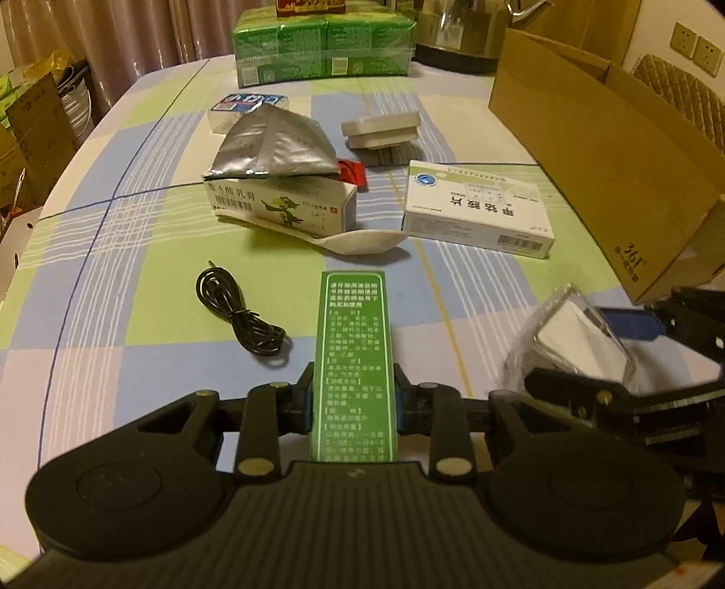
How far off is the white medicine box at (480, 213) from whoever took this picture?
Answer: Roughly 0.241 m.
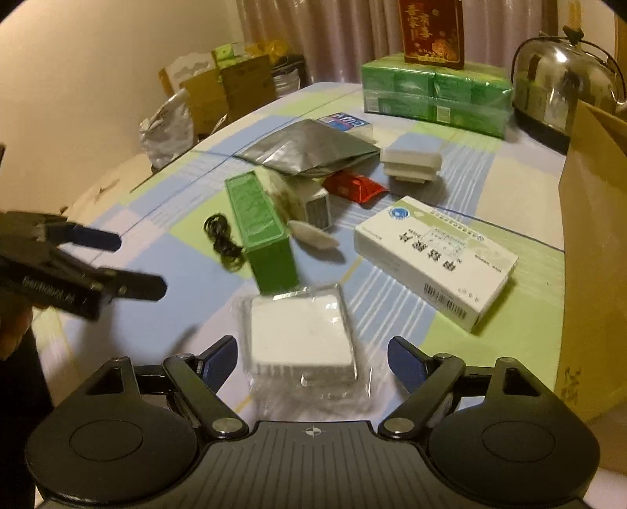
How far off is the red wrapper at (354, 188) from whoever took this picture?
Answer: Roughly 0.309 m.
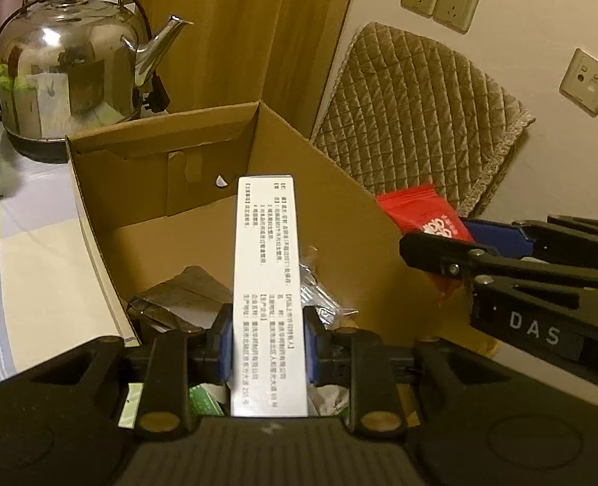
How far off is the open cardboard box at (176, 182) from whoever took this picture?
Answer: Roughly 0.394 m.
